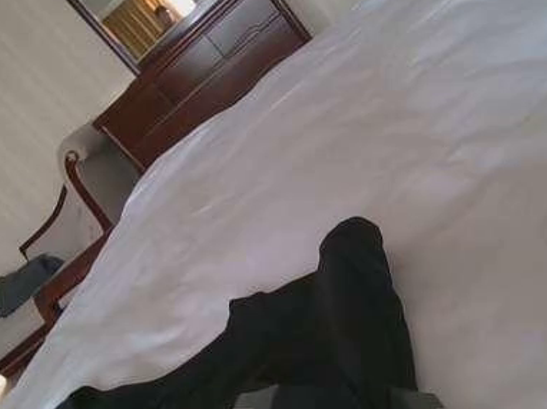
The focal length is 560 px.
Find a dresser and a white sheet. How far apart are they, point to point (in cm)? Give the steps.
Dresser: at (198, 73), depth ~ 271.2 cm
White sheet: at (541, 107), depth ~ 35.6 cm
Gap in the image plane ~ 110.9 cm
Depth gap = 271.2 - 35.6 = 235.6 cm
Straight-line distance = sqrt(gap in the image plane**2 + depth gap**2) = sqrt(110.9**2 + 235.6**2) = 260.4 cm
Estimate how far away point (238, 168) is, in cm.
76.3
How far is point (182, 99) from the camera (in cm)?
276.9
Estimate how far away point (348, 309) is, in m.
0.294
